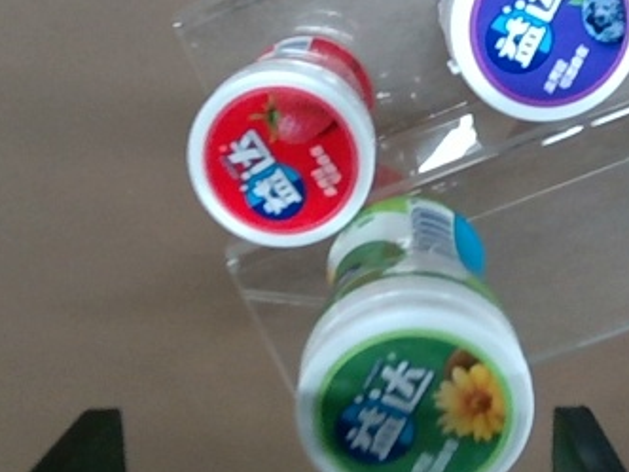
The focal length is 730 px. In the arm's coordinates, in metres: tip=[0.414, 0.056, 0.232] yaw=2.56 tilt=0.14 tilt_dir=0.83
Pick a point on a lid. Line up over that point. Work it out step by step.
Lid: pixel (415, 393)
Going straight down, the gripper lands at: (348, 389)
Offset right in the image ≈ 0.015 m
Offset up in the image ≈ -0.001 m
Image right, in the arm's axes = (cos(yaw), sin(yaw)) = (cos(2.56), sin(2.56)) = (-0.836, 0.549)
Image up, in the arm's axes = (-sin(yaw), cos(yaw)) = (-0.549, -0.836)
Move = offset right · image right + offset up · image up = 0.015 · (-0.836, 0.549) + (-0.001) · (-0.549, -0.836) = (-0.012, 0.009) m
Target = tip + move = (0.414, 0.056) + (-0.012, 0.009) = (0.402, 0.065) m
Distance to move = √((-0.012)² + 0.009²) = 0.015 m
Lined up to begin with (within 0.02 m)? 0.015 < 0.02, so yes
